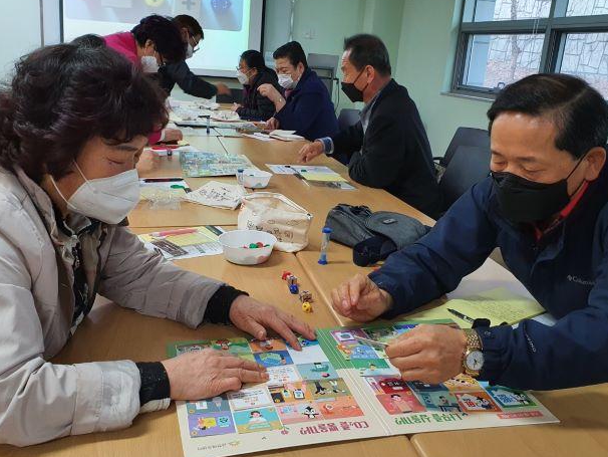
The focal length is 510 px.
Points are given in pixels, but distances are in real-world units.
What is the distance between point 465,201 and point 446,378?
64 centimetres

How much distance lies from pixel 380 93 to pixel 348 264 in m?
1.39

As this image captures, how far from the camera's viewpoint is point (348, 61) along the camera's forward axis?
2724mm

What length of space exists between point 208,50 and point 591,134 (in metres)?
5.51

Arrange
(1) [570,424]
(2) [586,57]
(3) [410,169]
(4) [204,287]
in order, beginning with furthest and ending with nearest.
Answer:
(2) [586,57]
(3) [410,169]
(4) [204,287]
(1) [570,424]

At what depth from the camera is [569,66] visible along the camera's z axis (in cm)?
415

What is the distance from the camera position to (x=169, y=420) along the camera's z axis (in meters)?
0.83

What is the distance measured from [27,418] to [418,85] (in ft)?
18.9

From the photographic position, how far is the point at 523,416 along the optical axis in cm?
93

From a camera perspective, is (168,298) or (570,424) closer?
(570,424)

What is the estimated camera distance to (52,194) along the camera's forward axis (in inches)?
37.6

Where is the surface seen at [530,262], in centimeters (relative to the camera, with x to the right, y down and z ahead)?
(58, 9, 135)

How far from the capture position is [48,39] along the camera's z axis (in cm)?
581

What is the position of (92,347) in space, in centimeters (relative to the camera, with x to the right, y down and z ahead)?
(-43, 24, 102)

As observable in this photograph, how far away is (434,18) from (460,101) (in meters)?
1.11

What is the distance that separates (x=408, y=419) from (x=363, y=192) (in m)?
1.65

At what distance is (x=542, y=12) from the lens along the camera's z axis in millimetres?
4297

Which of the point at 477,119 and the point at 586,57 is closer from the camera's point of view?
the point at 586,57

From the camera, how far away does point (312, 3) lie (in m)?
6.29

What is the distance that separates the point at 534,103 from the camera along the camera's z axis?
1129 millimetres

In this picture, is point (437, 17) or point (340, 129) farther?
point (437, 17)

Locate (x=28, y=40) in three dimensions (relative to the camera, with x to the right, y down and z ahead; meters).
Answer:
(-3.15, -2.15, 5.72)

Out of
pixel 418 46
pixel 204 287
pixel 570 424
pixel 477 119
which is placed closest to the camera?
pixel 570 424
